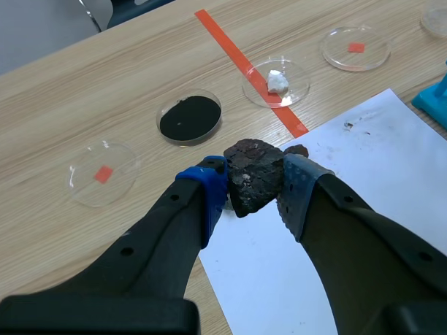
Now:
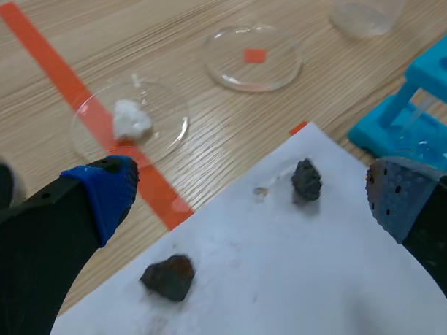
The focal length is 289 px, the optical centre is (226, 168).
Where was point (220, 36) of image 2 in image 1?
[335, 33]
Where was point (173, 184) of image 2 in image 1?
[298, 117]
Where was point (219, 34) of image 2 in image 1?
[334, 32]
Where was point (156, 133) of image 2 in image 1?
[290, 90]
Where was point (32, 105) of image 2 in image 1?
[221, 70]
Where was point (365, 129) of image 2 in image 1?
[423, 96]
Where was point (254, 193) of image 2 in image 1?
[344, 125]
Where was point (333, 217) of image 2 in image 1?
[390, 143]
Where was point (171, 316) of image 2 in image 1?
hidden
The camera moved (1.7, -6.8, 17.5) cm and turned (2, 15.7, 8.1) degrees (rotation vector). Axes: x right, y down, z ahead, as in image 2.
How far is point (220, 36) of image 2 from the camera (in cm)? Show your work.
In image 1: (335, 33)
Lens distortion: small
Corrected for the turn = (335, 33) rotated by (-2, -15.7, -8.1) degrees = (233, 44)
Parallax in x = 233 - 220 = 13 px
Pixels from centre = 233 - 226 = 7 px
Depth = (focal length * move right - pixels from centre * move ahead) / parallax = (289 * 1.7 - 7 * 17.5) / 13 = (491.3 - 122.5) / 13 = 368.8 / 13 = 28.4 cm
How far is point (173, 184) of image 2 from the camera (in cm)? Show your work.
In image 1: (298, 117)
Lens distortion: small
Corrected for the turn = (298, 117) rotated by (-2, -15.7, -8.1) degrees = (211, 125)
Parallax in y = 125 - 184 = -59 px
Pixels from centre = 125 - 168 = -43 px
Depth = (focal length * move down - pixels from centre * move ahead) / parallax = (289 * (-6.8) - (-43) * 17.5) / (-59) = (-1965.2 - (-752.5)) / (-59) = -1212.7 / (-59) = 20.6 cm
